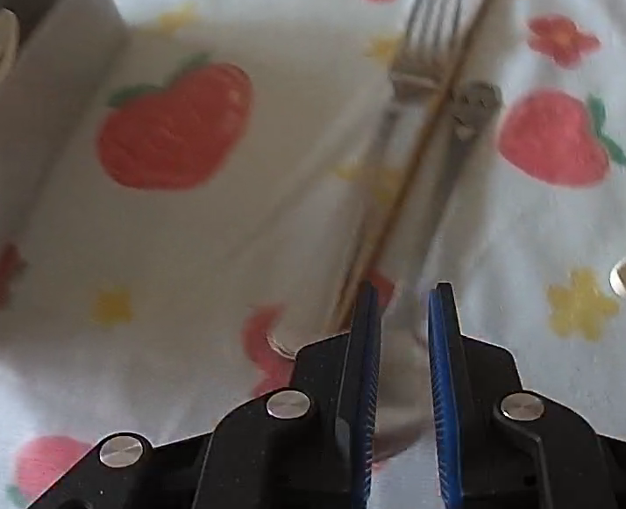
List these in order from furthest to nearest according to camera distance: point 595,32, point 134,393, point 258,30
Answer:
point 258,30, point 595,32, point 134,393

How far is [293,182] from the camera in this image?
0.213 m

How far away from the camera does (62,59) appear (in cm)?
23.2

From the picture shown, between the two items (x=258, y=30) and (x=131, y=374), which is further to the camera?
(x=258, y=30)

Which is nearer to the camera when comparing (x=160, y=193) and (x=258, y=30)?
(x=160, y=193)

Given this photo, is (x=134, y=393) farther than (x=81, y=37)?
No

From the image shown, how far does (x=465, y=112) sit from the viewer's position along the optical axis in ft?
0.696

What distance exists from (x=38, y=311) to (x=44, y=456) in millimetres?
61

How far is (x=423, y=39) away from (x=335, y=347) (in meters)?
0.183

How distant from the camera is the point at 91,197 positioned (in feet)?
0.758

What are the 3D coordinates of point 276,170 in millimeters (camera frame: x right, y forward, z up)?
(-15, 218, 34)

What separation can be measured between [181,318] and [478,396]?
0.133 m

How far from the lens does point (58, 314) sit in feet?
0.679

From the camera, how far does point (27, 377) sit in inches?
7.75

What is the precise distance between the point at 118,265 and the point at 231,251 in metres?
0.050

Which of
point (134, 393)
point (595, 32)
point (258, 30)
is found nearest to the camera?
point (134, 393)

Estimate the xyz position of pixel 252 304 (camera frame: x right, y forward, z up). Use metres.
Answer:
(-0.022, 0.194, -0.018)

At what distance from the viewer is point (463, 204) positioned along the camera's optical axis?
194 millimetres

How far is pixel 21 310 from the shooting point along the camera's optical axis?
211mm

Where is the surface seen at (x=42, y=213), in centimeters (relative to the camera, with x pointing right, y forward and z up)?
(-12.8, 23.3, 1.4)

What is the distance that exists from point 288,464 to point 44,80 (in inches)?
8.69

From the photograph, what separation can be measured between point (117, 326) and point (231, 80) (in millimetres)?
125

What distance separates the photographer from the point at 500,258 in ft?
0.598
